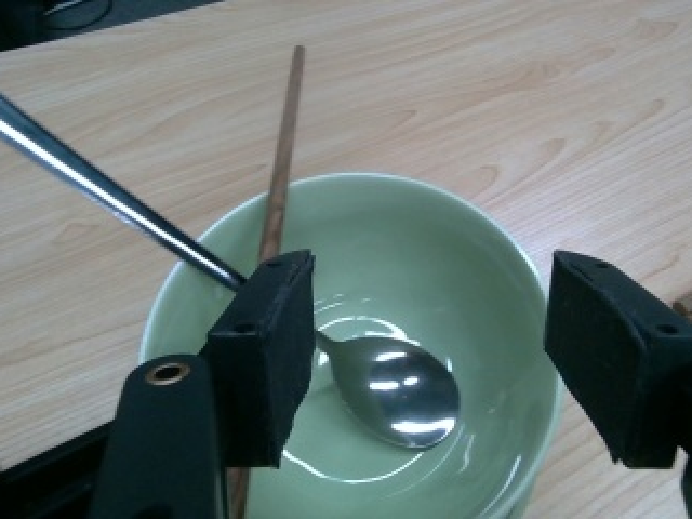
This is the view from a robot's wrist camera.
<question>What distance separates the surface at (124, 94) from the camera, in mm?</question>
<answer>306 mm</answer>
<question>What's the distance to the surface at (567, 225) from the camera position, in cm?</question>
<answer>23.7 cm</answer>
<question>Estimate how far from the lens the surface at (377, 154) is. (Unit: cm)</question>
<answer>27.0 cm</answer>
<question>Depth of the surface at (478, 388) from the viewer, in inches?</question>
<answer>6.6 in</answer>
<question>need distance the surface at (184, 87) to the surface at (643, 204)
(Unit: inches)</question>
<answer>11.2 in</answer>
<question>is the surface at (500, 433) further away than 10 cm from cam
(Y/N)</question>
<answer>Y</answer>
